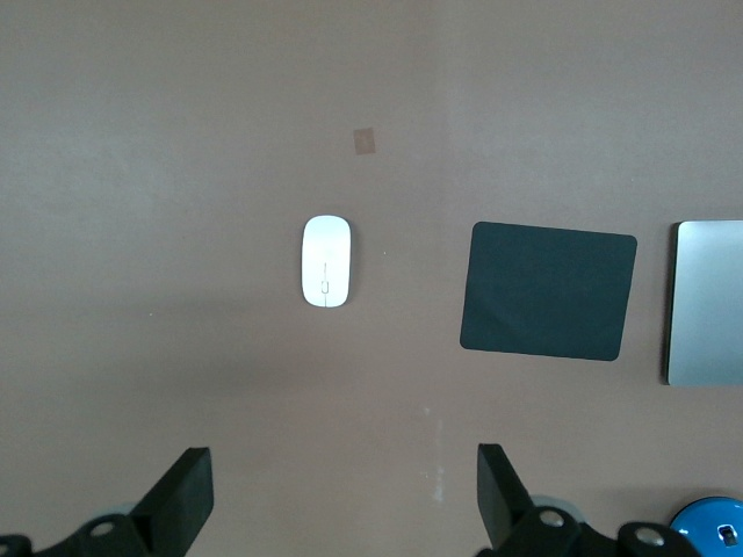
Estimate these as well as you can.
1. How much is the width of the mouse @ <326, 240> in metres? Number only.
0.058
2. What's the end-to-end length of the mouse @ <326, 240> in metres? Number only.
0.113
